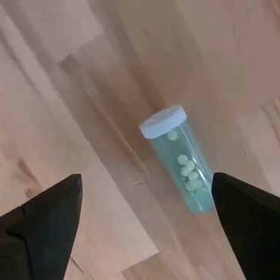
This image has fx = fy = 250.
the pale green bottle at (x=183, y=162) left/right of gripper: right
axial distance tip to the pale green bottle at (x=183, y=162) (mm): 50
